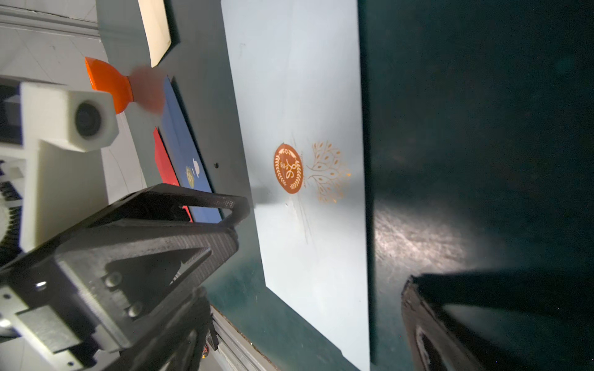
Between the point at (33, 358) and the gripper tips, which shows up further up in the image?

the gripper tips

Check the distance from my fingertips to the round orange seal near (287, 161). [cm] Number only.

7.5

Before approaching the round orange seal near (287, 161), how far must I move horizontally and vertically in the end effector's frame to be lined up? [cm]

left: 1.0, then up: 3.9

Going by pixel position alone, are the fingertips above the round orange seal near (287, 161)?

no

